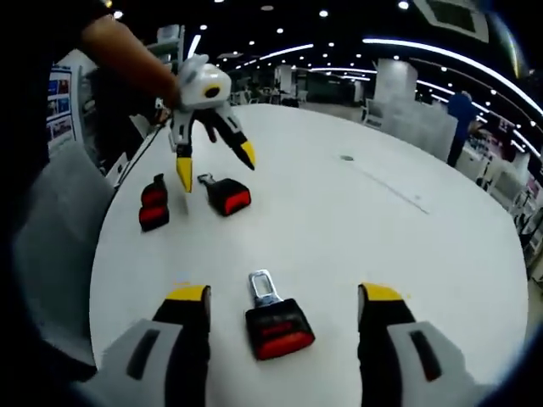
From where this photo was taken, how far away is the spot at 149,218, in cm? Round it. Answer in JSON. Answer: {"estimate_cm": 22}
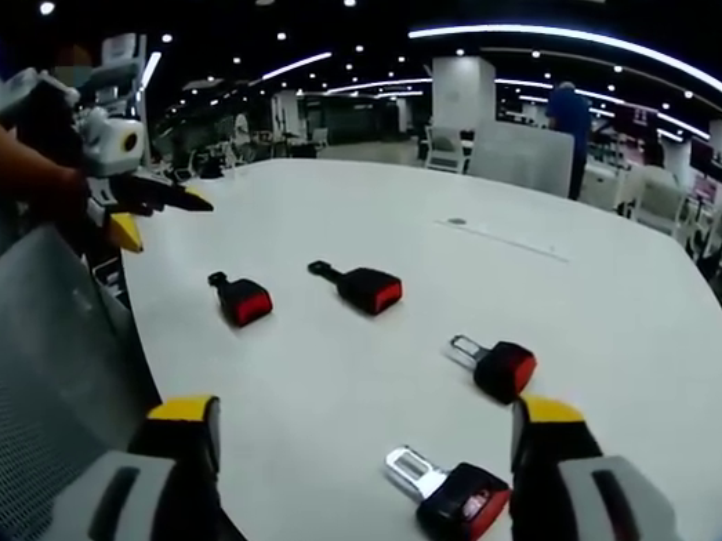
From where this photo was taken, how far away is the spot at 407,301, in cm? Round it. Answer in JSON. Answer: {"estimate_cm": 35}
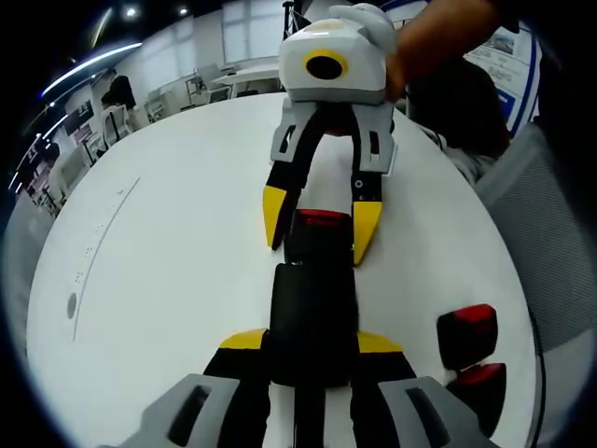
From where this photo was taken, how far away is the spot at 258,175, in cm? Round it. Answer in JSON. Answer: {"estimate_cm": 22}
